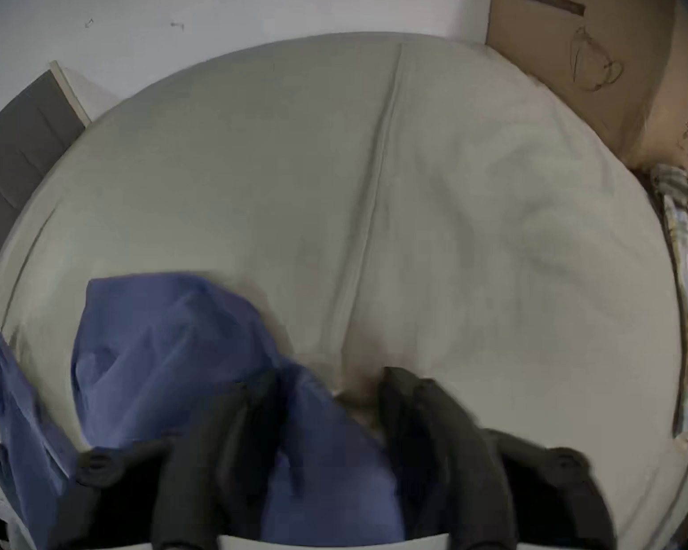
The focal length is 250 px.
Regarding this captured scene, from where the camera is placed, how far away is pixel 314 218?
147 millimetres

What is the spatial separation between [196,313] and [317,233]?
82 mm

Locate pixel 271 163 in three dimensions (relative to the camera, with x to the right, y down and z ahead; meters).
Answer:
(-0.055, -0.086, 0.176)

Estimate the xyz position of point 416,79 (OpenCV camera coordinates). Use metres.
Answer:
(0.097, -0.251, 0.253)

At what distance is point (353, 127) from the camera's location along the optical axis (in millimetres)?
194

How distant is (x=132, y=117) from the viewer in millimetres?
331

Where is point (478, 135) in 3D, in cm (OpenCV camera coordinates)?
(12.4, -12.5, 18.6)

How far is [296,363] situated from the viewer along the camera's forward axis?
0.108 meters

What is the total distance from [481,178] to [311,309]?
0.150 meters

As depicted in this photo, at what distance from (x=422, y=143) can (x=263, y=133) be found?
0.463 ft

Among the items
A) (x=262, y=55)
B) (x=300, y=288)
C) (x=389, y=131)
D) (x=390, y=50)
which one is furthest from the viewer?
(x=262, y=55)

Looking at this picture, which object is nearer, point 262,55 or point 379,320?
point 379,320

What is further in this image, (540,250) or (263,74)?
(263,74)

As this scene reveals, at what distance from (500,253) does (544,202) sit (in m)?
0.076

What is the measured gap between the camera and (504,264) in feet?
0.414

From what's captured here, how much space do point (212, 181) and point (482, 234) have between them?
0.197 metres

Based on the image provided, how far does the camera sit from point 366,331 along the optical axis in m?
0.114

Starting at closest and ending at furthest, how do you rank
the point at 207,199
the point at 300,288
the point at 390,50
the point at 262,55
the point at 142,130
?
the point at 300,288 < the point at 207,199 < the point at 142,130 < the point at 390,50 < the point at 262,55

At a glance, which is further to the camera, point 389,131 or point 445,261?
point 389,131

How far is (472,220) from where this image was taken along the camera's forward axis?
0.141 metres

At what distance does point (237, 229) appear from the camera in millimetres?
147

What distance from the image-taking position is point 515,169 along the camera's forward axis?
6.46 inches

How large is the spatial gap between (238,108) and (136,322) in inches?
10.17
